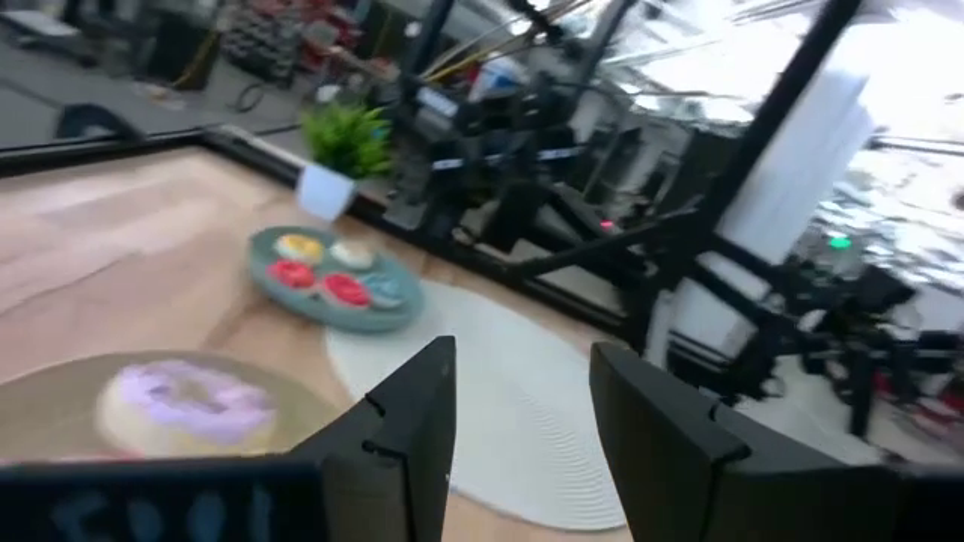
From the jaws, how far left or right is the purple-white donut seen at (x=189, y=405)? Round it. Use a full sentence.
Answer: I need to move sideways to line up with the purple-white donut seen at (x=189, y=405), and the move is 0.15 m left.
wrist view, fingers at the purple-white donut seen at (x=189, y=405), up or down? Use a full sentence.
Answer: For the jaws to point directly at the purple-white donut seen at (x=189, y=405), the camera frame direction is down.
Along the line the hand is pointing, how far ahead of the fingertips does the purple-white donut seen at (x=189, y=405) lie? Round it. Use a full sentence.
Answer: The along-axis distance from the fingertips to the purple-white donut seen at (x=189, y=405) works out to 0.09 m.
